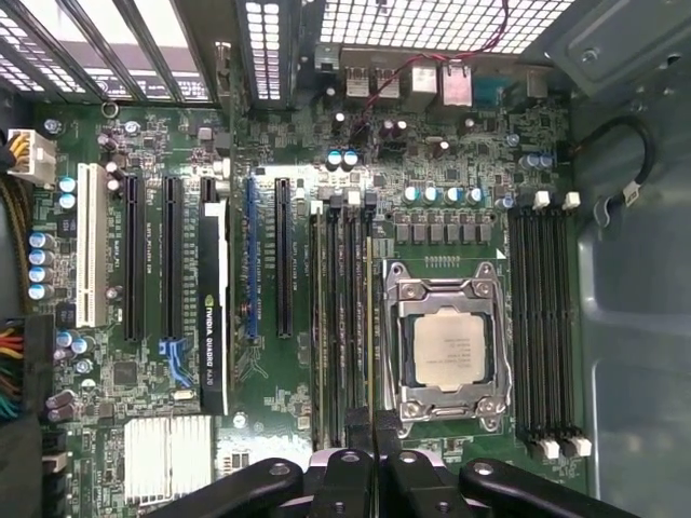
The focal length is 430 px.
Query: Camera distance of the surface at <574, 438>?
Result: 9.9 inches.
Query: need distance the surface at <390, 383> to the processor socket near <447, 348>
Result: 1.6 inches.
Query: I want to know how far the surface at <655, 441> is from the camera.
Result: 8.6 inches.
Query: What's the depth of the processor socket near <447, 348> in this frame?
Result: 9.9 inches.
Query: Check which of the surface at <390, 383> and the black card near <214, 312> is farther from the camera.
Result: The surface at <390, 383>.
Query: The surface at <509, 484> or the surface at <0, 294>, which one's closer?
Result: The surface at <509, 484>.
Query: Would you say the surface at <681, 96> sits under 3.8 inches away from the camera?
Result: Nope.
